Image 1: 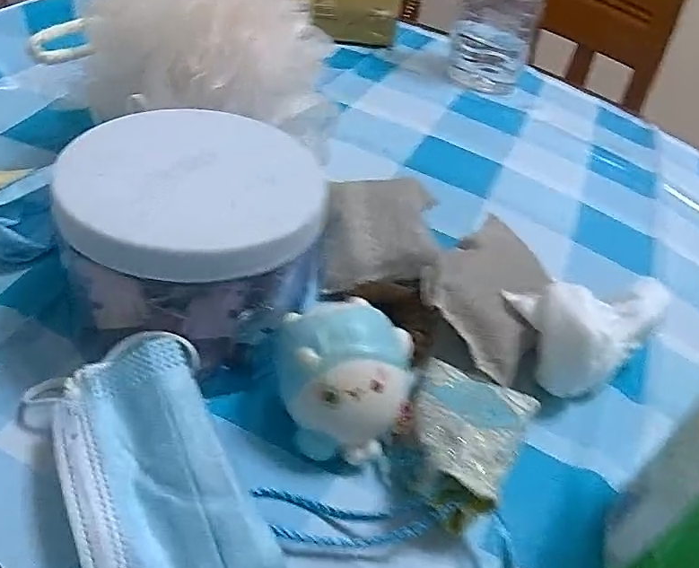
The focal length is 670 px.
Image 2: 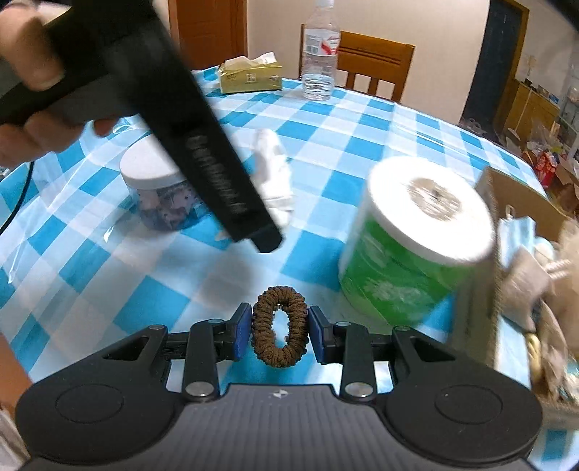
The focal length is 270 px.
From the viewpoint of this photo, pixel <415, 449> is 3.6 cm away.
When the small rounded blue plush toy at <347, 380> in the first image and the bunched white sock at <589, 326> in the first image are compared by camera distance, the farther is the bunched white sock.
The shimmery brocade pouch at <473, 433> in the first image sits 23.0 cm from the camera.
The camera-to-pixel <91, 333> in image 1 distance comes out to 23.7 cm.
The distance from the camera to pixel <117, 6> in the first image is 28.6 cm.
